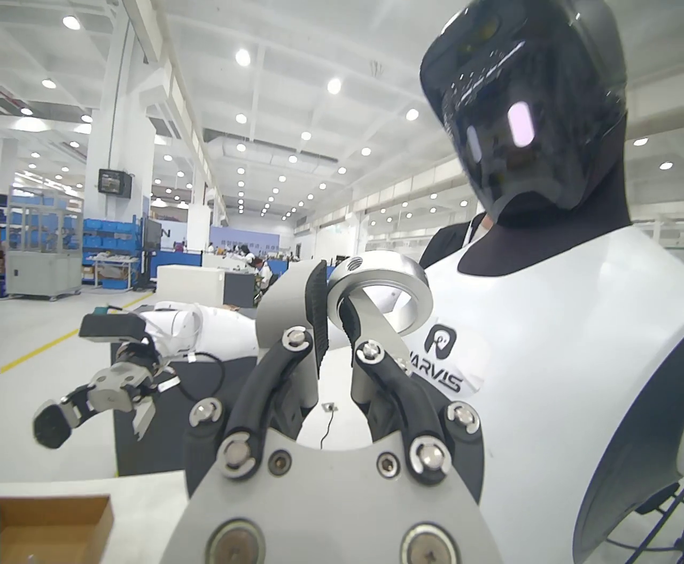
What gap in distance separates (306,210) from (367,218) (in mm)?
1985

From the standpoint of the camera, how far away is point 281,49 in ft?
13.779

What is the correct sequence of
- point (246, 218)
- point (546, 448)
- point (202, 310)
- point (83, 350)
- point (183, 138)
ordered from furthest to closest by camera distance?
point (246, 218) → point (183, 138) → point (83, 350) → point (202, 310) → point (546, 448)

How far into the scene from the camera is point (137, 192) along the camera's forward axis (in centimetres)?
532.8

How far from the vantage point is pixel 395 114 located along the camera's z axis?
544.8cm

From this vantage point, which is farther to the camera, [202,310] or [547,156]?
[202,310]

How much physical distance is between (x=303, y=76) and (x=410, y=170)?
3883mm

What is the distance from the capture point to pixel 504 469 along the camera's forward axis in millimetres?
176

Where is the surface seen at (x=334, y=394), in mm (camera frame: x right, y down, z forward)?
(11, 1036, 2418)

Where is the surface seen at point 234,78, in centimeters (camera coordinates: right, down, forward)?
(-197.3, -412.3, 488.1)

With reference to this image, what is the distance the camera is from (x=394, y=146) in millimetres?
6570

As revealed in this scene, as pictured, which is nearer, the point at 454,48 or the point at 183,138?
the point at 454,48

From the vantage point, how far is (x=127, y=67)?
3917mm

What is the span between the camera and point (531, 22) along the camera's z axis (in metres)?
0.177

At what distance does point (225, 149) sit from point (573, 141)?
8439mm

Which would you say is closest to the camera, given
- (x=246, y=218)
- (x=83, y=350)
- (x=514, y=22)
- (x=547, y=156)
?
(x=514, y=22)

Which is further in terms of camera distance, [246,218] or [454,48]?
[246,218]

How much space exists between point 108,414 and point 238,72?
588.3 cm

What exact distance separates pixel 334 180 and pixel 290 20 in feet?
14.075

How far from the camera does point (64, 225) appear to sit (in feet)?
14.765

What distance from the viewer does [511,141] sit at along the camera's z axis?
238 mm

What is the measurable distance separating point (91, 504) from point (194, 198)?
25.948 ft

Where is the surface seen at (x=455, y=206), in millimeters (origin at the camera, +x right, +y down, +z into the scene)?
(3258, -2114, 6754)
